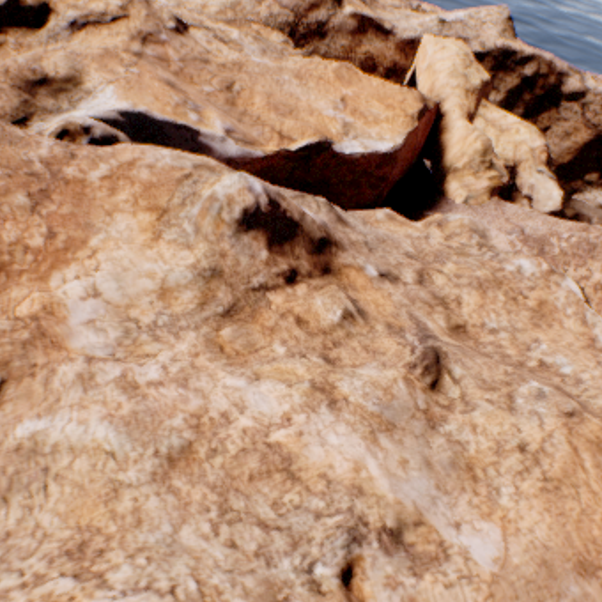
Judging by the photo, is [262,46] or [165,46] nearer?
[165,46]

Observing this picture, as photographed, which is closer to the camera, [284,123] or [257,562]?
[257,562]

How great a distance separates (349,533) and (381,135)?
2946 centimetres

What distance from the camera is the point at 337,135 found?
35734mm

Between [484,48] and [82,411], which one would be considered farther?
[484,48]

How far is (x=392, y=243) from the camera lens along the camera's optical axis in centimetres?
2847

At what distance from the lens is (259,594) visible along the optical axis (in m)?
11.0

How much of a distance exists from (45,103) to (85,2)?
13769 mm

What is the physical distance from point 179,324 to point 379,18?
44390 millimetres

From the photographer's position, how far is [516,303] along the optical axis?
24620 mm

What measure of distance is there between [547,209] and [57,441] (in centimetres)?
3949

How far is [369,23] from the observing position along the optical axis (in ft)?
174

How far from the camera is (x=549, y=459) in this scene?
15699mm

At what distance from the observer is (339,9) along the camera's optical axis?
2099 inches

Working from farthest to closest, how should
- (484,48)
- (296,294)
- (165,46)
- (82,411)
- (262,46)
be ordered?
1. (484,48)
2. (262,46)
3. (165,46)
4. (296,294)
5. (82,411)

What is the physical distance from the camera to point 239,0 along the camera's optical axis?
55161 mm

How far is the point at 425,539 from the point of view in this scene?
13.6 meters

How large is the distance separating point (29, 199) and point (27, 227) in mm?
1355

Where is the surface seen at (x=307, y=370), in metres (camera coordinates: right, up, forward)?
(0.23, -2.33, 18.16)

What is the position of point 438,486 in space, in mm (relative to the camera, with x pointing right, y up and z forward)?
(3868, -5216, 15191)

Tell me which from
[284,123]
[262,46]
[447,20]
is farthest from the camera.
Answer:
[447,20]

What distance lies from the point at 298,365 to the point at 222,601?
8.84 metres

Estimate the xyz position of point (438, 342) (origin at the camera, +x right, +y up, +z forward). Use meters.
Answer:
(5.10, -1.61, 20.65)
